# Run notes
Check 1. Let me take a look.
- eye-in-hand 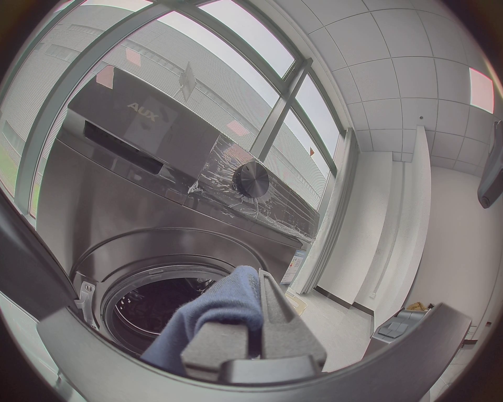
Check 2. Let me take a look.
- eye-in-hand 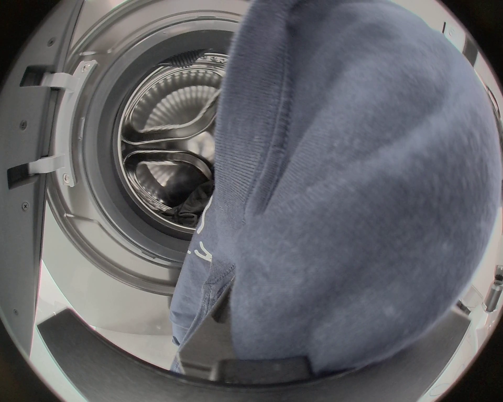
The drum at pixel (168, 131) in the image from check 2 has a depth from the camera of thirty-one centimetres.
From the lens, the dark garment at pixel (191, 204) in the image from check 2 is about thirty centimetres away.
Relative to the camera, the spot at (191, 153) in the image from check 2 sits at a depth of thirty-six centimetres.
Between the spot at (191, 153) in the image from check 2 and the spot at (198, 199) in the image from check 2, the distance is fifteen centimetres.
